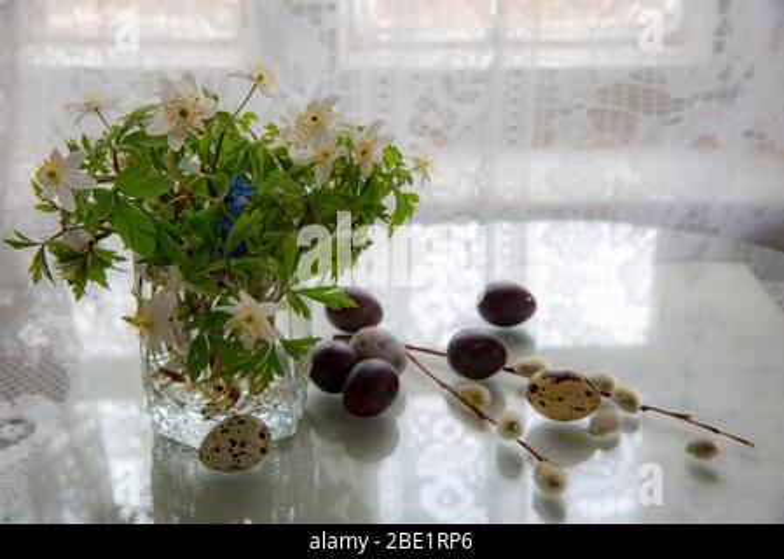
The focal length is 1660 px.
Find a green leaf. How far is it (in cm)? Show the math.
Position in the image: (329, 296)
Edges: (292, 290), (355, 303)
Span in pixels = sqrt((355 - 292)**2 + (303 - 290)**2) = 64 px
Physical span ~ 2.8 cm
Distance from the camera = focal length * physical span / span in pixels = 1660 * 2.8 / 64 = 72.6 cm
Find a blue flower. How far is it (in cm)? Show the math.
Position in the image: (236, 208)
Edges: (233, 255), (241, 172)
Span in pixels = sqrt((241 - 233)**2 + (255 - 172)**2) = 83 px
Physical span ~ 3.7 cm
Distance from the camera = focal length * physical span / span in pixels = 1660 * 3.7 / 83 = 74.0 cm
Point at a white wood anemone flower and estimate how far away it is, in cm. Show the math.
Position in the image: (180, 110)
Edges: (170, 147), (194, 79)
Span in pixels = sqrt((194 - 170)**2 + (147 - 79)**2) = 72 px
Physical span ~ 3.1 cm
Distance from the camera = focal length * physical span / span in pixels = 1660 * 3.1 / 72 = 71.5 cm
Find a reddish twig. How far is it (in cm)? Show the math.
Position in the image: (643, 407)
Edges: (405, 345), (755, 446)
Span in pixels = sqrt((755 - 405)**2 + (446 - 345)**2) = 364 px
Physical span ~ 17.7 cm
Distance from the camera = focal length * physical span / span in pixels = 1660 * 17.7 / 364 = 80.7 cm
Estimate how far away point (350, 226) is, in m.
0.74
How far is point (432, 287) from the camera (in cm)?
95.5
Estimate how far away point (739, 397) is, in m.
0.83
